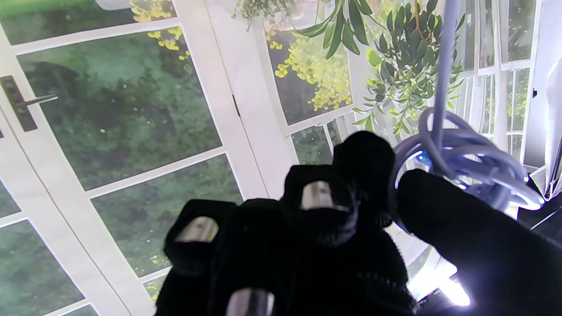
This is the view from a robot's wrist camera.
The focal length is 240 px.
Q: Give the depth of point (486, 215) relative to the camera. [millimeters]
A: The depth is 64 mm.
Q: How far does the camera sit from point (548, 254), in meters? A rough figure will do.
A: About 0.05 m from the camera.
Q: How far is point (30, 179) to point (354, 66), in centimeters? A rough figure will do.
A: Roughly 59 cm in a straight line.
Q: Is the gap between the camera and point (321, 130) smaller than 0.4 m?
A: Nope
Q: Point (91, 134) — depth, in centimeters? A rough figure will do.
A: Approximately 35 cm.
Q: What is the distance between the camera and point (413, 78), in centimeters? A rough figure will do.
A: The camera is 61 cm from point (413, 78).
